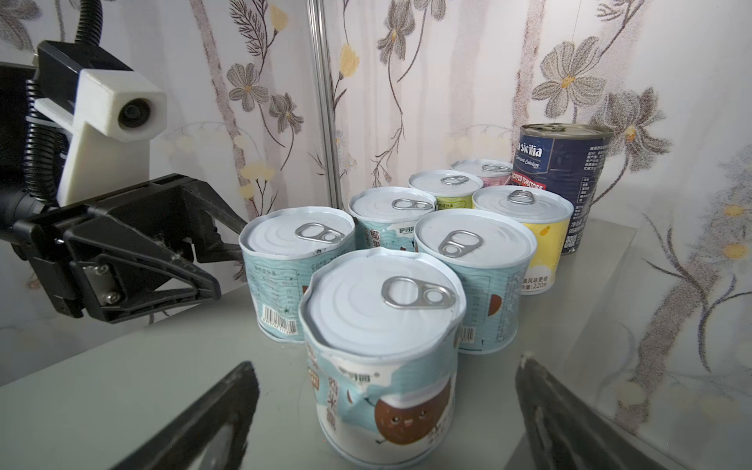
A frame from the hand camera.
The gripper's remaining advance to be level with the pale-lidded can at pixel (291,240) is 8.6 centimeters.
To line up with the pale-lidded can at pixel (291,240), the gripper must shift left.
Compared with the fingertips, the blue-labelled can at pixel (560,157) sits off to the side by 15.0 centimeters to the right.
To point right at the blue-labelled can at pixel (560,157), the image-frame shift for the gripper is up.
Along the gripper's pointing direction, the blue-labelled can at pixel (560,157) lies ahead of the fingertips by 16.2 centimeters.
